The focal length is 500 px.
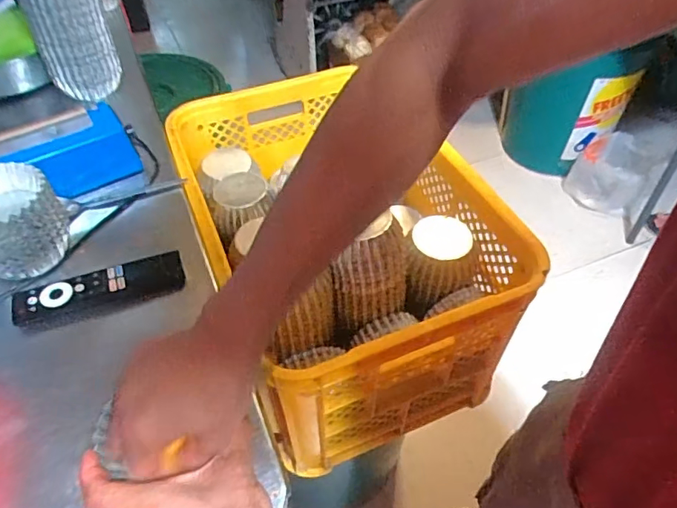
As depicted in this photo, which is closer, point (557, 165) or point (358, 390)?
point (358, 390)

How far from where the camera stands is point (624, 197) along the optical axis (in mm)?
1731

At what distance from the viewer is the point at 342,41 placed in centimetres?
211.3

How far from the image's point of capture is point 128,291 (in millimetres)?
525

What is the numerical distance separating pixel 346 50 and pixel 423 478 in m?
1.715

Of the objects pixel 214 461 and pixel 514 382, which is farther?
pixel 514 382

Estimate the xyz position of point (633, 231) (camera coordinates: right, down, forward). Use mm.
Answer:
(968, -74, 1650)

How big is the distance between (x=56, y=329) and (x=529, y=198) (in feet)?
5.505

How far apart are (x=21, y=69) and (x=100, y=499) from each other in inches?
28.14

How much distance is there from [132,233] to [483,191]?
438 mm

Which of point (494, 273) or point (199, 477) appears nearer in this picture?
point (199, 477)

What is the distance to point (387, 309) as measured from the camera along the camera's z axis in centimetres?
62.3

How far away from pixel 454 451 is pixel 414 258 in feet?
2.378

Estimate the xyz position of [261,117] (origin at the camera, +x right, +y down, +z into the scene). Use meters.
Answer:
(-0.128, -0.227, 0.838)

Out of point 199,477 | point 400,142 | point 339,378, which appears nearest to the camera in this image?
point 400,142

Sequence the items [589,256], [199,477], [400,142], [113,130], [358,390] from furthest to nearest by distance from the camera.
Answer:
[589,256] > [113,130] > [358,390] > [199,477] > [400,142]

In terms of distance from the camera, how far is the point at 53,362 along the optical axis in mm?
478

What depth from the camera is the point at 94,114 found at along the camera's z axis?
618 millimetres

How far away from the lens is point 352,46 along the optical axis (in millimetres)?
2104

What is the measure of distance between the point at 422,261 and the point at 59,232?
1.366ft

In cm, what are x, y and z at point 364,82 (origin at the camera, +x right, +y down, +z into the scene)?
(1.6, -10.7, 31.4)

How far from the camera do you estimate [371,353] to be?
1.614ft

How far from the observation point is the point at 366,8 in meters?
2.204
